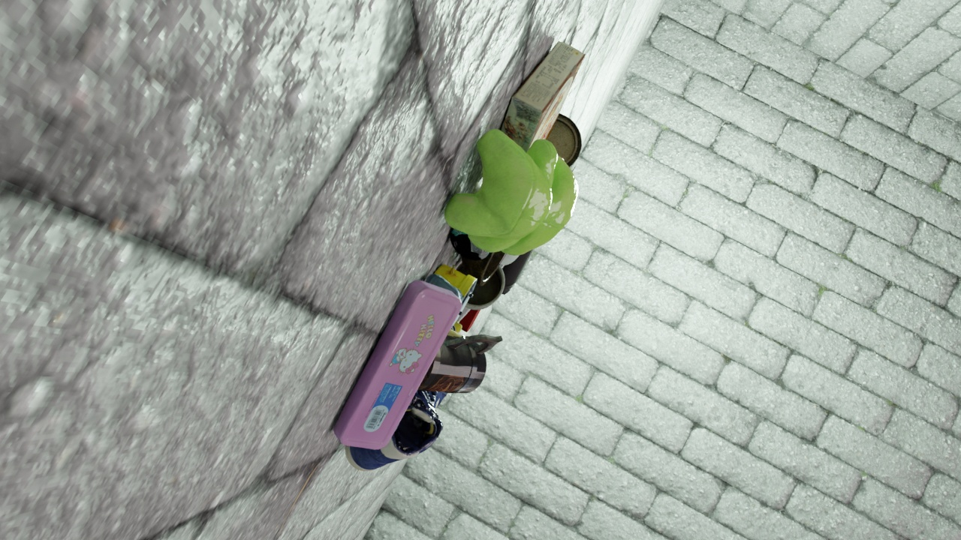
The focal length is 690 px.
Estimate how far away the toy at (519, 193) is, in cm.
78.7
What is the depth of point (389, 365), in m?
0.78
